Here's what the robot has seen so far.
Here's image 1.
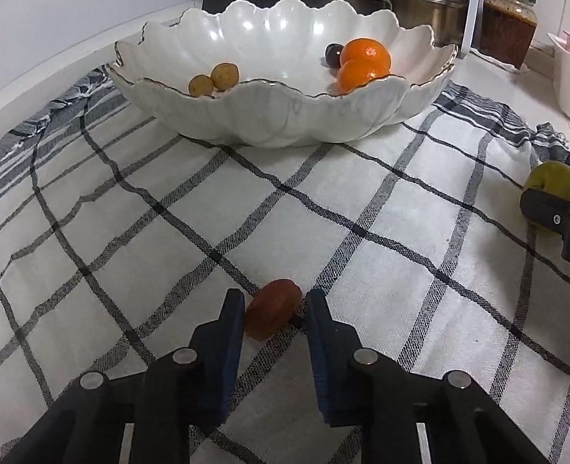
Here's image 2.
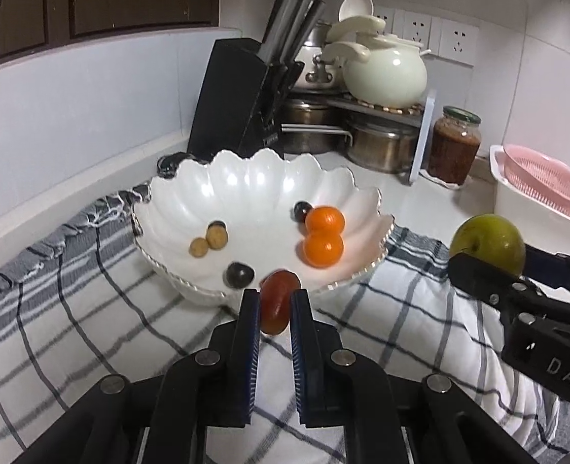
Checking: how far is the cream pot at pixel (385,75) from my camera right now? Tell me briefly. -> Estimated at 44.8 cm.
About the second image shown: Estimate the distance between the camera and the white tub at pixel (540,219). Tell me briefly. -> I'd estimate 36.9 cm.
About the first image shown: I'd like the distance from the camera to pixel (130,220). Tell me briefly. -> Its depth is about 17.1 cm.
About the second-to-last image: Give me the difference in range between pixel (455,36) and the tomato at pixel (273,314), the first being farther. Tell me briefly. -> It's 26.5 cm farther away.
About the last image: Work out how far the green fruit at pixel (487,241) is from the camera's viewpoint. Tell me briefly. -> Looks like 14.2 cm.
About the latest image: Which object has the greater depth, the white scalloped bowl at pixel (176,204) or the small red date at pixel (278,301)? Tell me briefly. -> The more distant is the white scalloped bowl.
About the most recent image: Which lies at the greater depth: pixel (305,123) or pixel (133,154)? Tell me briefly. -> The more distant is pixel (305,123).
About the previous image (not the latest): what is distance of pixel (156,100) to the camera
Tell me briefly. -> Roughly 14.9 cm.
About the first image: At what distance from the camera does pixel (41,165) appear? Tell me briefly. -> Somewhere near 21.3 cm.
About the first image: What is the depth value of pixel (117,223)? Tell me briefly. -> It's 17.0 cm away.
